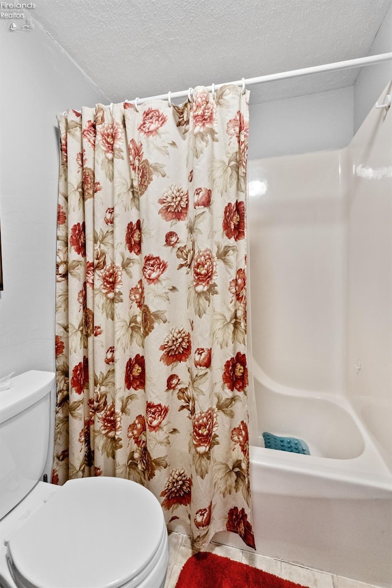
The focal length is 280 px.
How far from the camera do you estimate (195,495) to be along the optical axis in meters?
1.21

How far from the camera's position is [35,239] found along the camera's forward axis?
124 centimetres

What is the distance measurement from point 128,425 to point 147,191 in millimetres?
1084

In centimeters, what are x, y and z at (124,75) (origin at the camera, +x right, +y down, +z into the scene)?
(-39, -118, 153)

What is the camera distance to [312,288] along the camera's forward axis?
187cm

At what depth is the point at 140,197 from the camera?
1.27m

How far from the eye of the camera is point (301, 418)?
1.84 metres

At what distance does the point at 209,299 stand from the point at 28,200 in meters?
0.87

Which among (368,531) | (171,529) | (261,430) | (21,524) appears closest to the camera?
(21,524)

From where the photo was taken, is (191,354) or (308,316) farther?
(308,316)

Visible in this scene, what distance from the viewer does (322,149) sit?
1.82 m

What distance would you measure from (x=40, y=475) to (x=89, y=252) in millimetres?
930

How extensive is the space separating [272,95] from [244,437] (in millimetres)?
1984

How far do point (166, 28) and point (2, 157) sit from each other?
0.90 metres

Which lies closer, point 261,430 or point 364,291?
point 364,291

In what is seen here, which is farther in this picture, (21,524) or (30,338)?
(30,338)

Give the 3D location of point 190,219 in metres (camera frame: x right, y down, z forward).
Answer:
(-0.03, -0.33, 1.25)

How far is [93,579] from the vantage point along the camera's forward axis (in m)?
0.73

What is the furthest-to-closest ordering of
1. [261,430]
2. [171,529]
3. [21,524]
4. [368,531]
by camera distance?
[261,430] > [171,529] > [368,531] > [21,524]

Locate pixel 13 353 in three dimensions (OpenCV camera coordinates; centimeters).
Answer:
(-73, 24, 113)

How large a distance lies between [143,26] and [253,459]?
1928mm

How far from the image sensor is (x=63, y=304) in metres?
1.36

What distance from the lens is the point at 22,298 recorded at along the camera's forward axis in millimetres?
1178
